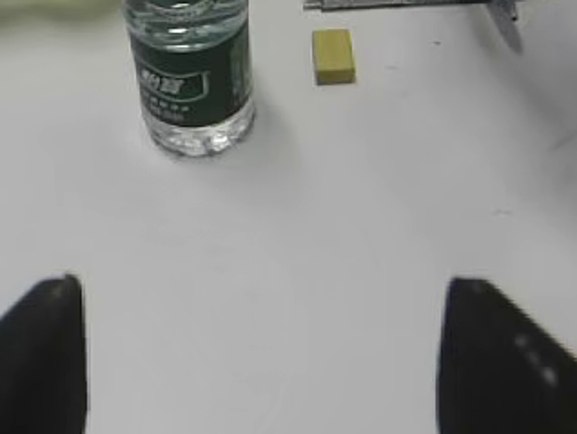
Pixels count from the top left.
- the spot at (463, 320) depth value: 109 mm
- the spot at (287, 15) range from camera: 516 mm
- the spot at (251, 157) observed depth: 453 mm
- the spot at (547, 378) distance from viewpoint: 94 mm
- depth at the spot at (57, 300): 108 mm
- which farther the spot at (147, 291) or the spot at (71, 88): the spot at (71, 88)
- 3D dist the spot at (463, 320) to the spot at (57, 300): 48 mm
